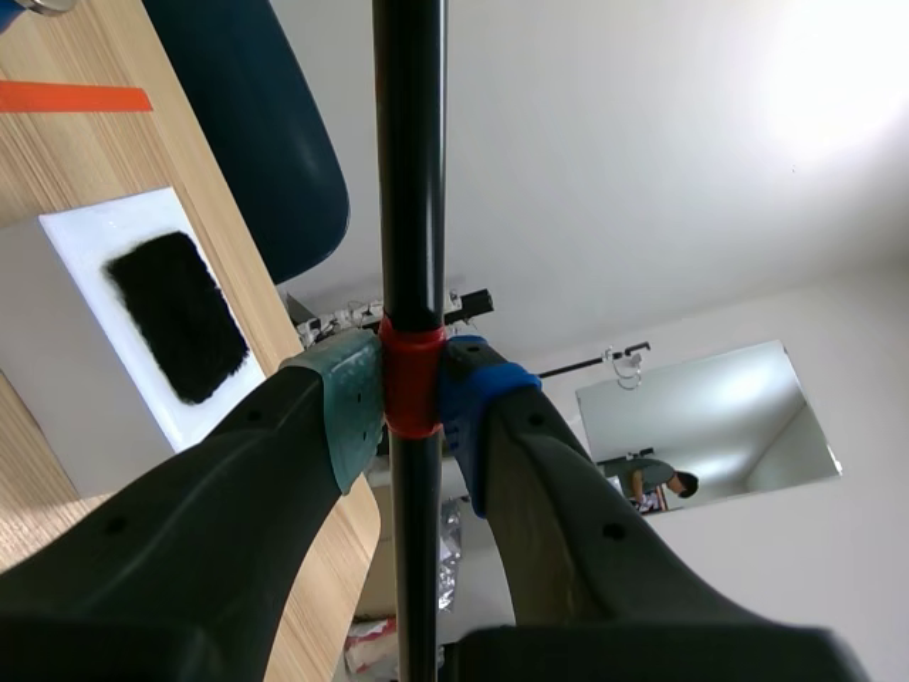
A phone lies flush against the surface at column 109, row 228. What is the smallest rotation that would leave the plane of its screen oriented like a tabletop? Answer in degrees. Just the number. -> 1
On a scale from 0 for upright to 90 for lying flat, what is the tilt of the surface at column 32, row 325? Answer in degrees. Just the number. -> 1
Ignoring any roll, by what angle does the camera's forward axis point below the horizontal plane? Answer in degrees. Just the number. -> 13
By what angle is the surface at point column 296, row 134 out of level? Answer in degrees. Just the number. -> 42
